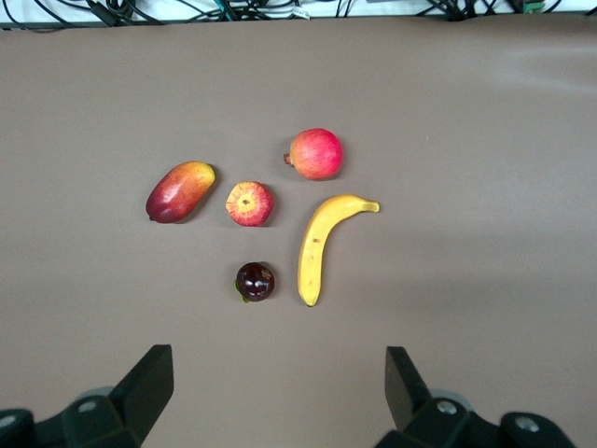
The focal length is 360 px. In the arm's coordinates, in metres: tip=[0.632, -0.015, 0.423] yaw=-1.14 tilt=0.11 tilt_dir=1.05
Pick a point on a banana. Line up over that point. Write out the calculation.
Banana: at (340, 207)
Spot straight below the gripper: (311, 269)
Error right in the image ≈ 0.045 m
Error up in the image ≈ 0.093 m
Image right, in the arm's axes = (cos(yaw), sin(yaw)) = (cos(-1.14), sin(-1.14)) = (0.418, -0.909)
Image up, in the arm's axes = (-sin(yaw), cos(yaw)) = (0.909, 0.418)
Move = error right × image right + error up × image up = 0.045 × (0.418, -0.909) + 0.093 × (0.909, 0.418) = (0.103, -0.002) m
Target = tip + move = (0.632, -0.015) + (0.103, -0.002) = (0.735, -0.017) m
Length of the move = √(0.103² + (-0.002)²) = 0.103 m
Already lined up (within 0.02 m)? 0.103 ≥ 0.02, so no
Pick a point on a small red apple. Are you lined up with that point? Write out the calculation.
Small red apple: at (249, 203)
Spot straight below the gripper: (311, 269)
Error right in the image ≈ -0.088 m
Error up in the image ≈ 0.100 m
Image right, in the arm's axes = (cos(yaw), sin(yaw)) = (cos(-1.14), sin(-1.14)) = (0.418, -0.909)
Image up, in the arm's axes = (-sin(yaw), cos(yaw)) = (0.909, 0.418)
Move = error right × image right + error up × image up = -0.088 × (0.418, -0.909) + 0.100 × (0.909, 0.418) = (0.054, 0.122) m
Target = tip + move = (0.632, -0.015) + (0.054, 0.122) = (0.686, 0.107) m
Length of the move = √(0.054² + 0.122²) = 0.133 m
Lined up (within 0.02 m)? 0.133 ≥ 0.02, so no
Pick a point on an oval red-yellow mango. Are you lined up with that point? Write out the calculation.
Oval red-yellow mango: at (179, 191)
Spot straight below the gripper: (311, 269)
Error right in the image ≈ -0.196 m
Error up in the image ≈ 0.120 m
Image right, in the arm's axes = (cos(yaw), sin(yaw)) = (cos(-1.14), sin(-1.14)) = (0.418, -0.909)
Image up, in the arm's axes = (-sin(yaw), cos(yaw)) = (0.909, 0.418)
Move = error right × image right + error up × image up = -0.196 × (0.418, -0.909) + 0.120 × (0.909, 0.418) = (0.027, 0.228) m
Target = tip + move = (0.632, -0.015) + (0.027, 0.228) = (0.659, 0.213) m
Length of the move = √(0.027² + 0.228²) = 0.230 m
Lined up (within 0.02 m)? 0.230 ≥ 0.02, so no
